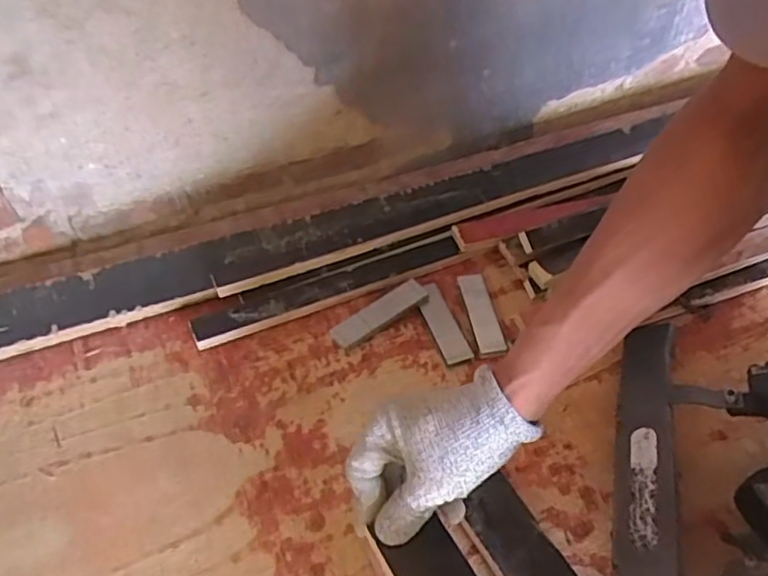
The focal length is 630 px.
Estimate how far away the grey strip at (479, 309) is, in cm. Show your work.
Edge pixels: (470, 274), (495, 355)
Actual size ≈ 8.4 cm
Apparent size = sqrt((495 - 470)^2 + (355 - 274)^2) = 85 px
Depth = focal length * actual size / apparent size = 630 * 8.4 / 85 = 62.3 cm
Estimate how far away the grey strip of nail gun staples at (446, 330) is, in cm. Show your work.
Edge pixels: (425, 285), (463, 363)
Actual size ≈ 8.4 cm
Apparent size = sqrt((463 - 425)^2 + (363 - 285)^2) = 87 px
Depth = focal length * actual size / apparent size = 630 * 8.4 / 87 = 60.8 cm
